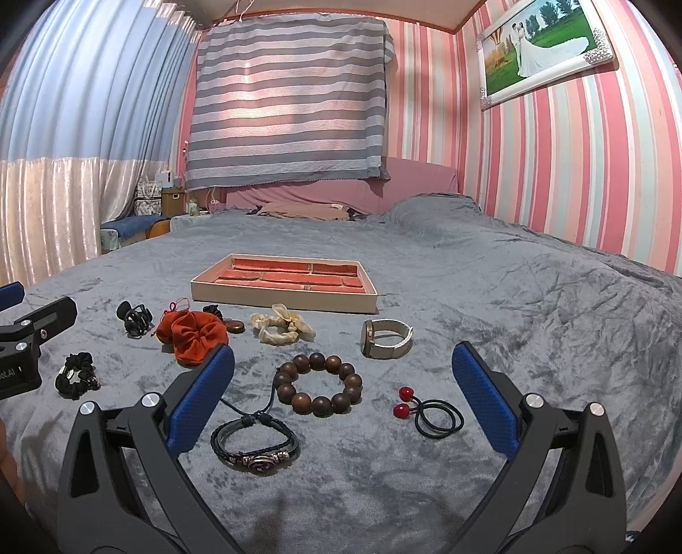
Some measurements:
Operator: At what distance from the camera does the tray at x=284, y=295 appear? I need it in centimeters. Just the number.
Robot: 42.9
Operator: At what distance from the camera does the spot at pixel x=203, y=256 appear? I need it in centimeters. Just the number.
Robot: 72.2
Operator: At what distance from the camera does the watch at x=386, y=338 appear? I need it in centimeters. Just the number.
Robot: 37.7
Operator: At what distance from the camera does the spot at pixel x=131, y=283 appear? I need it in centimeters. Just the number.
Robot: 45.2
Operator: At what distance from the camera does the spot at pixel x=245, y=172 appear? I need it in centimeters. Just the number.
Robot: 199.3
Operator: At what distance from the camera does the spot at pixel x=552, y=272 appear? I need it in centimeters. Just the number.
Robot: 46.7
